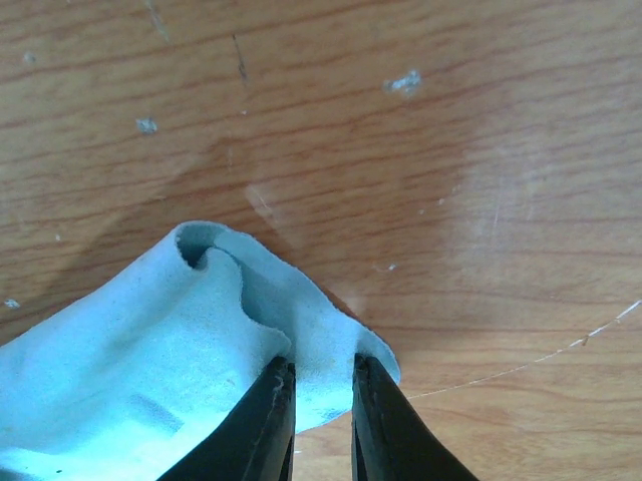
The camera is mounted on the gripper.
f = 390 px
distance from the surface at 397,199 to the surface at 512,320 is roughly 40 millimetres
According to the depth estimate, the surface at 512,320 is 85 millimetres from the camera.
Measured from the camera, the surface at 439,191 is 69 millimetres away.
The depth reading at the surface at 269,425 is 61 millimetres.
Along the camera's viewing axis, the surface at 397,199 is 70 millimetres out.
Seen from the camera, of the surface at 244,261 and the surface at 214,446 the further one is the surface at 244,261.
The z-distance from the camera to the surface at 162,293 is 77 millimetres.
